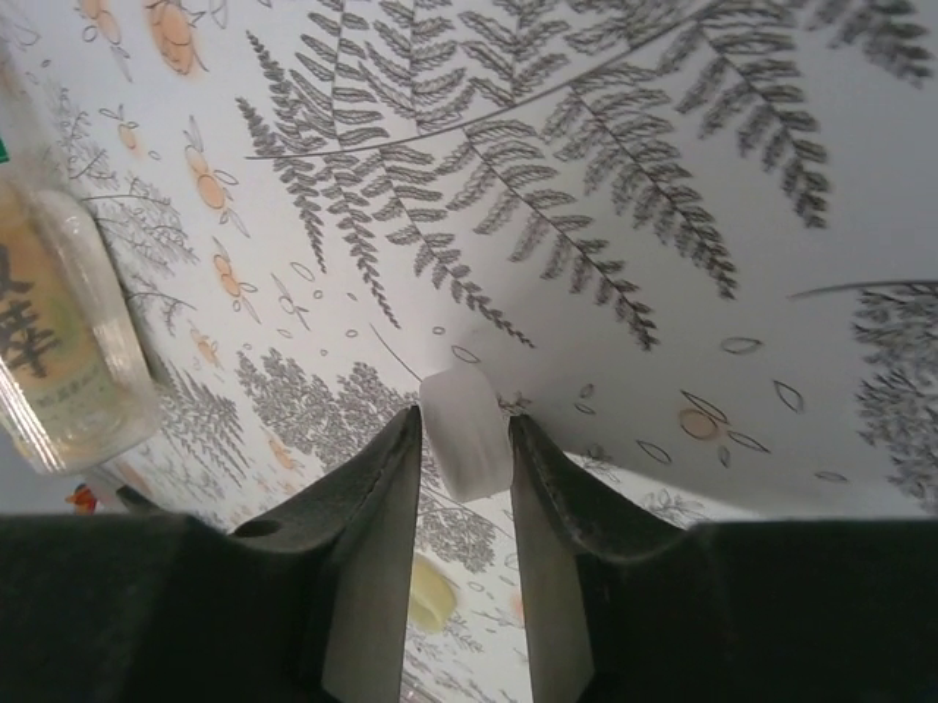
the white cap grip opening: 2.0 centimeters
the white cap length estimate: 3.4 centimeters
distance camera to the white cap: 14.1 centimeters
